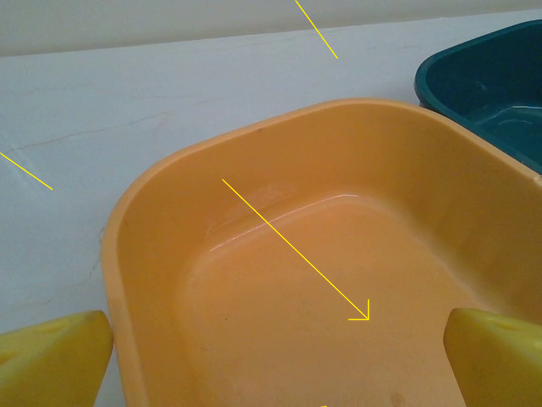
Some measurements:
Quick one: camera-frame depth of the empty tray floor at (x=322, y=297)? 6.5in
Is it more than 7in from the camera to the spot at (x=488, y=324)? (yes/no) no
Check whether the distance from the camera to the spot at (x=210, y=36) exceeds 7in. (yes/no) yes
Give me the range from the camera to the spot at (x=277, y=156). 6.8in
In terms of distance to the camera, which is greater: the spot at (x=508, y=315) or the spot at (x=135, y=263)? the spot at (x=508, y=315)
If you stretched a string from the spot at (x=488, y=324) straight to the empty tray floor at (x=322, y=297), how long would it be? 3.7in
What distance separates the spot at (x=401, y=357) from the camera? 5.8in
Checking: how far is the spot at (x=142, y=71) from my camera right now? 13.6in
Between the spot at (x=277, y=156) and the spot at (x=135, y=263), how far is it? 3.4in
